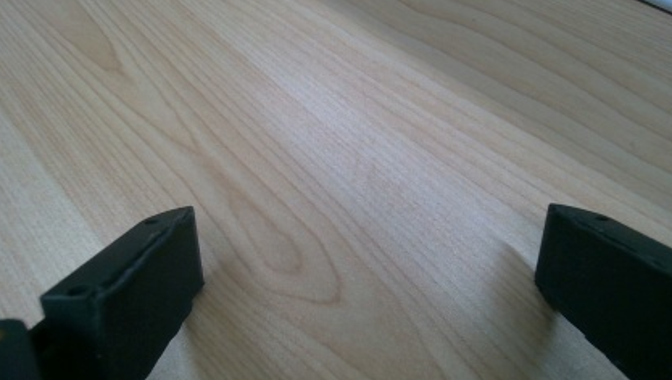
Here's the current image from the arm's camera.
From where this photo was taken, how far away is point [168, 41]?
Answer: 140 mm
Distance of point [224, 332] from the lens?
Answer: 90 mm
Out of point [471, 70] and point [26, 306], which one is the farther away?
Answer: point [471, 70]
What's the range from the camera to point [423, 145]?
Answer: 117 mm
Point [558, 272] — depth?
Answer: 77 mm
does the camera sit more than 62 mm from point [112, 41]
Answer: yes
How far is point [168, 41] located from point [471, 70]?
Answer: 120 mm
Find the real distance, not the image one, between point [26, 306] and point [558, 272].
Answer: 134 mm
